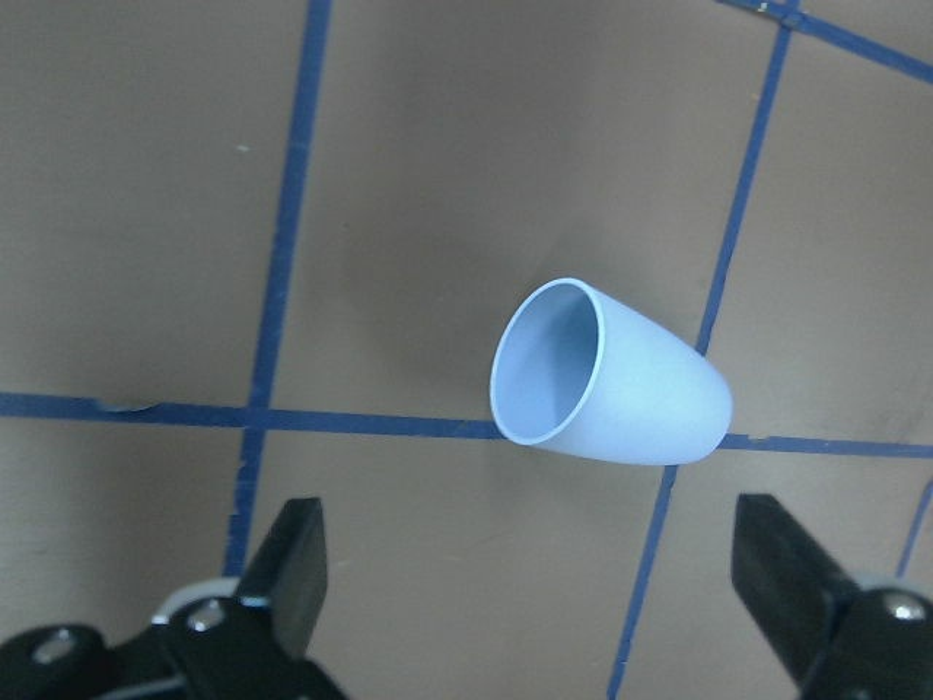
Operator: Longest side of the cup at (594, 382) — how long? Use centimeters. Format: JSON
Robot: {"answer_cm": 11.3}
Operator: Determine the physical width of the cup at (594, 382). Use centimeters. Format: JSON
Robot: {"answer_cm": 6.7}
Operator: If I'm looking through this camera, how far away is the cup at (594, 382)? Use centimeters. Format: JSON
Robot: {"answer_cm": 26.6}
